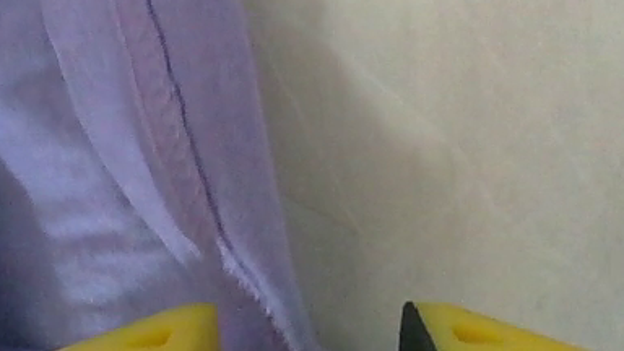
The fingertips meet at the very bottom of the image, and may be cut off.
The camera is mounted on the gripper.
**Question:** How far forward of the tool tip is the t-shirt located at x=179, y=176, along the tool axis?
**Answer:** 0.8 inches

**Question:** What is the vertical displacement of the t-shirt located at x=179, y=176 from the gripper axis in the end effector's frame?
**Answer:** 0.6 inches up

**Question:** Is the t-shirt located at x=179, y=176 left or right of the gripper, and by how much?
**Answer:** 0.8 inches to the left

